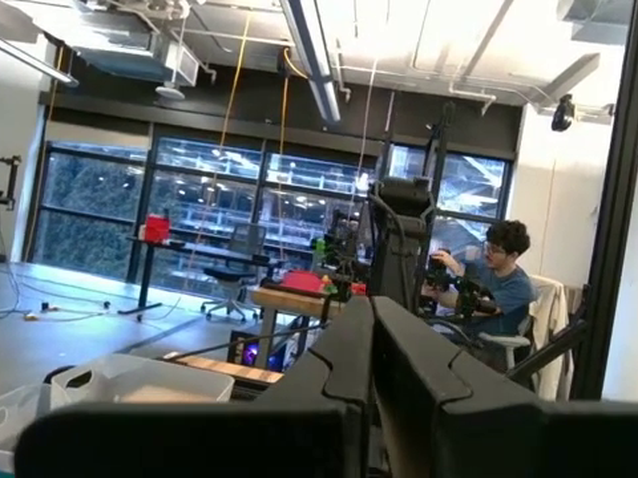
1. How far apart are the spot at pixel column 604, row 185 and the spot at pixel column 249, row 92 in real space, point to point?
Somewhere around 15.6 feet.
2. How much distance separates the camera from the spot at pixel column 254, row 82?
Close to 16.3 feet.
3. Camera-to-spot at pixel column 532, row 145 range?
Looks like 14.3 feet.
